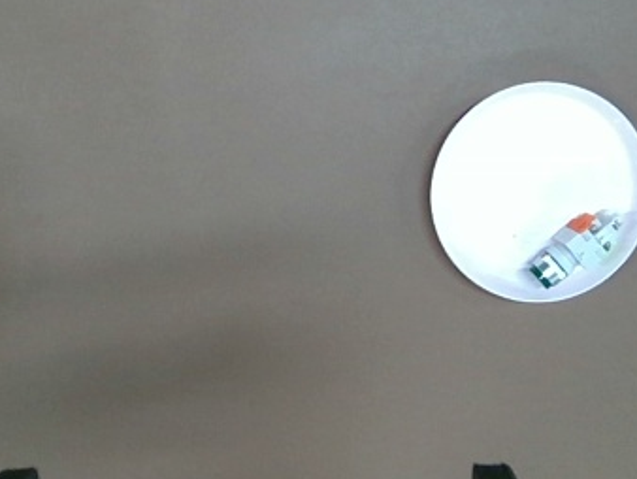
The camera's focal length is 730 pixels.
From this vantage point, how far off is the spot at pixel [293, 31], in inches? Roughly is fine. about 24 inches
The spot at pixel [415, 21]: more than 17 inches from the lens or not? yes
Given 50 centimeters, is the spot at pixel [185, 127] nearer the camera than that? no
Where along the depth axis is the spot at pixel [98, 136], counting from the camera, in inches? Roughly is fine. about 24 inches
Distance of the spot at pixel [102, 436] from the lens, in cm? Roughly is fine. about 66 centimeters
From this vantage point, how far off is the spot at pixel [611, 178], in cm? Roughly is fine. about 62 centimeters
